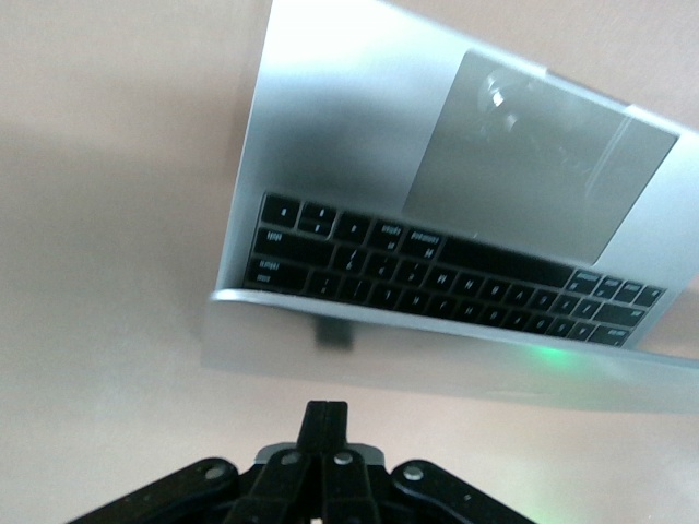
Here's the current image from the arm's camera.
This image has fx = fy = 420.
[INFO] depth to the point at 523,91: 20.1 centimeters
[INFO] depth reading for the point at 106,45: 16.8 centimeters
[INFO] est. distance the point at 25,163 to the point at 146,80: 6.8 centimeters
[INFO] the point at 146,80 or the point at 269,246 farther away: the point at 269,246
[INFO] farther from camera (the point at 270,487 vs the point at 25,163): the point at 25,163
